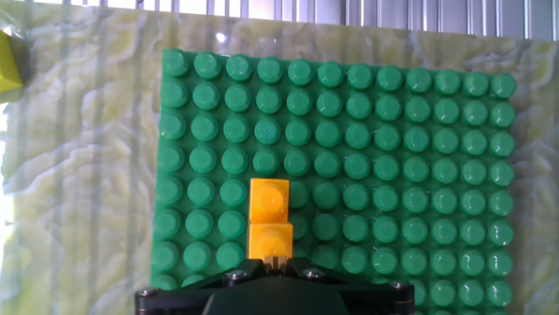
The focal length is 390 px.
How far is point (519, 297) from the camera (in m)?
0.486
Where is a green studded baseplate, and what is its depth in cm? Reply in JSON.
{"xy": [385, 138], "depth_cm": 41.4}
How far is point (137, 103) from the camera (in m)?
0.449
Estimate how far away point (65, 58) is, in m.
0.443
